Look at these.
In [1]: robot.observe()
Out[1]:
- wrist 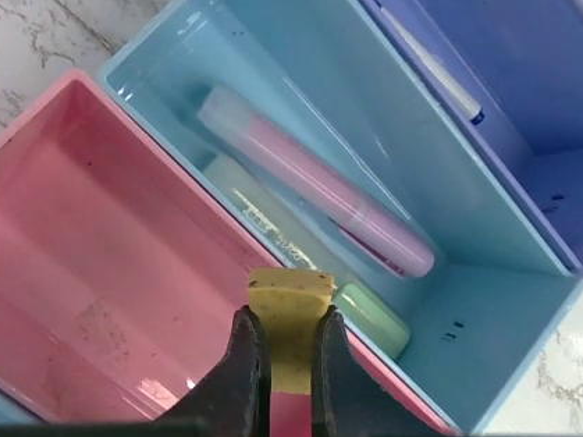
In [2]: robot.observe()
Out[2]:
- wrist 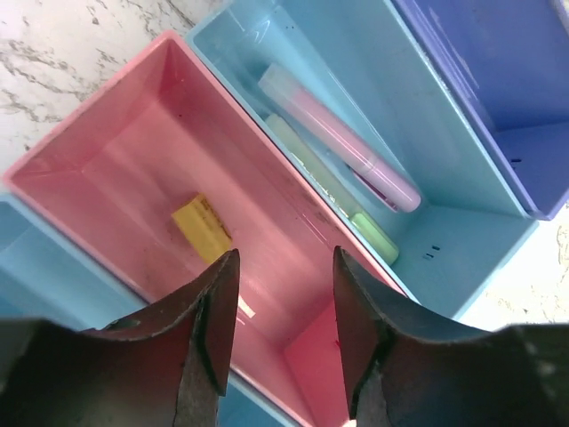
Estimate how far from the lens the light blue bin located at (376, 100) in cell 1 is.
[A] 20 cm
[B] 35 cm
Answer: A
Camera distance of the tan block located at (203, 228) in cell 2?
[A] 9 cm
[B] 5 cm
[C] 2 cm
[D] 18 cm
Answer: D
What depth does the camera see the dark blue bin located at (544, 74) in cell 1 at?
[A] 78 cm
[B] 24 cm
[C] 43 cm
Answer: B
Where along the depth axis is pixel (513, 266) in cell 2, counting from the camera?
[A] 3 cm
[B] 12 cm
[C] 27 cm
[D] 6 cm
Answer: C
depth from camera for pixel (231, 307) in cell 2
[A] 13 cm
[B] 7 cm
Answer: A
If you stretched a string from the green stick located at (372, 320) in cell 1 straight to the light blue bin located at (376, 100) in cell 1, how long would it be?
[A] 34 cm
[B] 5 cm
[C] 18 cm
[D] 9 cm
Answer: D
